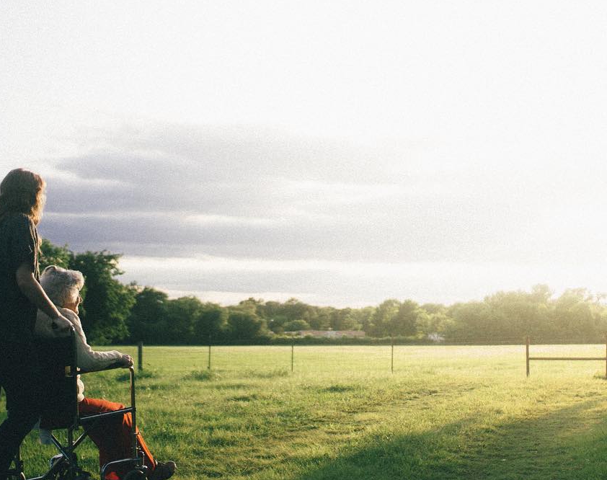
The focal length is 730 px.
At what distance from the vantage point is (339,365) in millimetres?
34295

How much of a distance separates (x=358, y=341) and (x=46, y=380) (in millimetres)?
66540

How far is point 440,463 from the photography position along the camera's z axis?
8129 millimetres

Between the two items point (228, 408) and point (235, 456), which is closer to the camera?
point (235, 456)

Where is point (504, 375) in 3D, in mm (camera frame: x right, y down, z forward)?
(5790, 3933, 21346)

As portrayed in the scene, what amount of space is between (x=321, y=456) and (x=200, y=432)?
2.13 m

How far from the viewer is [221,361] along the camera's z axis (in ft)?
131

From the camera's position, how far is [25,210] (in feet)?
18.2

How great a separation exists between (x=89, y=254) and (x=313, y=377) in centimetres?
3306

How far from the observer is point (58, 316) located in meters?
5.29

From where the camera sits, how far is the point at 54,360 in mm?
5536

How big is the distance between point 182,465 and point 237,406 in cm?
529

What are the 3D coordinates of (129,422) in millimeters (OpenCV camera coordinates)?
(-1596, 1675, 6563)

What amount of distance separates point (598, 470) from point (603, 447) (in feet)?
4.75

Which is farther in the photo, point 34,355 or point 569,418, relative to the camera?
point 569,418

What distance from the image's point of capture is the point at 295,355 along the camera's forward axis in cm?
4636

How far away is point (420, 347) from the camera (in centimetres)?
5978

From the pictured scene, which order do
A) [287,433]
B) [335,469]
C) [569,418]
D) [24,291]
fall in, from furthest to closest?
[569,418], [287,433], [335,469], [24,291]

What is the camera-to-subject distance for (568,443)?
955cm

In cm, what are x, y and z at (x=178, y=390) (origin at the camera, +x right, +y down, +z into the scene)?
(-298, 358, 1710)

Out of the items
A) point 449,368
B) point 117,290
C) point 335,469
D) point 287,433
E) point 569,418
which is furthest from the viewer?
point 117,290

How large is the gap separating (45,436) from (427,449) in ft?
15.2

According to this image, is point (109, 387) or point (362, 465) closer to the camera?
point (362, 465)
